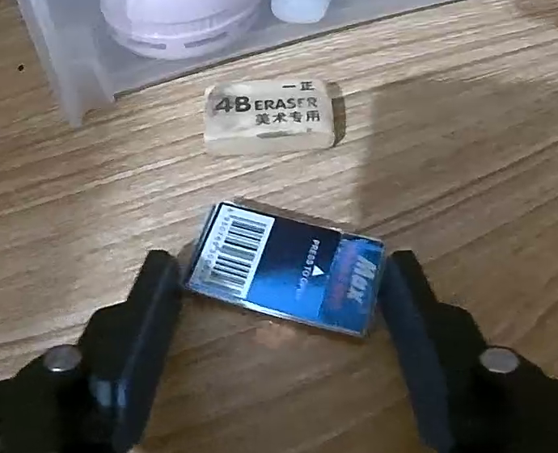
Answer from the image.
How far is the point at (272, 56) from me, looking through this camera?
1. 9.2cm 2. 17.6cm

2

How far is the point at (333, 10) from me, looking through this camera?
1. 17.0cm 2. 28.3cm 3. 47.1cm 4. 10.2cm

1

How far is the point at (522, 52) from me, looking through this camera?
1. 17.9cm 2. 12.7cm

1

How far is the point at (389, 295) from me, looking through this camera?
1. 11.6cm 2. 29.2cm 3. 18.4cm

1

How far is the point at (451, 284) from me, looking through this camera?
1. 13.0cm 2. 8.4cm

1

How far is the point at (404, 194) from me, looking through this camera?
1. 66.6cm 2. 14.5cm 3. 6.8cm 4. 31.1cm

2

